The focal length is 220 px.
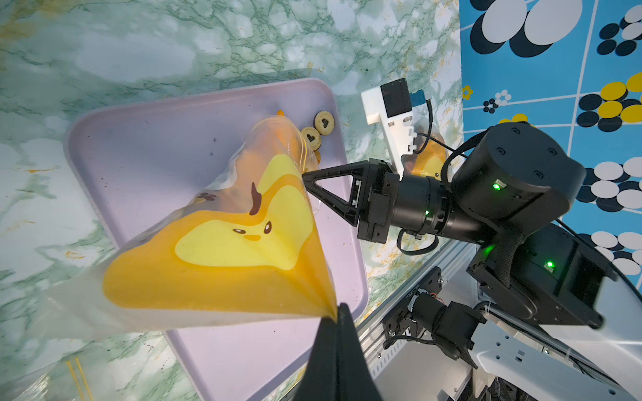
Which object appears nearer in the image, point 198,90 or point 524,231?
point 524,231

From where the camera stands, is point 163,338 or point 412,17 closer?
point 163,338

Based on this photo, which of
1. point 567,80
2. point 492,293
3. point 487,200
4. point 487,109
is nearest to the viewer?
point 487,200

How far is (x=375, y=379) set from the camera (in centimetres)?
48.5

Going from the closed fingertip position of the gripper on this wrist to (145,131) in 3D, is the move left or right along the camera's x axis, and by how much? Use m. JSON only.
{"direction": "left", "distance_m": 0.178}

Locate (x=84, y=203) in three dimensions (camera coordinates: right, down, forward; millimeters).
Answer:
(-220, 12, 200)

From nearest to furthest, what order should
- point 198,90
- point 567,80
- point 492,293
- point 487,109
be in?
point 492,293, point 198,90, point 567,80, point 487,109

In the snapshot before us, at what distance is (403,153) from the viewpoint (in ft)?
0.78

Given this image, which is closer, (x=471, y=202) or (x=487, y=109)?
(x=471, y=202)

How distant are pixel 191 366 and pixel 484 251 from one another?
13.84 inches

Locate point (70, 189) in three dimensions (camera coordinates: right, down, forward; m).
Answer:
(-0.225, 0.001, 0.194)

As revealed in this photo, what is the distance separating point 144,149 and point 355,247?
0.31m

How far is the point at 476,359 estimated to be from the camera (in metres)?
0.37

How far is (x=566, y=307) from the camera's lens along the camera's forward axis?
171mm

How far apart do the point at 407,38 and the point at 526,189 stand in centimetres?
34.3

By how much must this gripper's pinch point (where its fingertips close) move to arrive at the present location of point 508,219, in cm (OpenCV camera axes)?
(14.2, -2.7, 8.5)

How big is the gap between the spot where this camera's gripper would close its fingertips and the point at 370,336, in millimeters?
439

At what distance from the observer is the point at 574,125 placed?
1.441 ft

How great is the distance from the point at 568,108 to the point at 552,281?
44.3 centimetres

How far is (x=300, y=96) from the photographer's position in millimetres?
296

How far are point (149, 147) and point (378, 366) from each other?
1.807 feet

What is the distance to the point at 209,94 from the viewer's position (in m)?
0.23

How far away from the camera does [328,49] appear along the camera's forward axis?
310 millimetres

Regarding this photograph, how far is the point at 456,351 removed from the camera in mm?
403

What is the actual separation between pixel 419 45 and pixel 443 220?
0.34 meters

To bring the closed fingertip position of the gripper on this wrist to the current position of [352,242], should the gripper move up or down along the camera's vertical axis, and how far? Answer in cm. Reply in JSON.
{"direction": "down", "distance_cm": 3.7}

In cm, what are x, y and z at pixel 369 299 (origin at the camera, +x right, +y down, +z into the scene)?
(7.7, 20.6, 44.7)
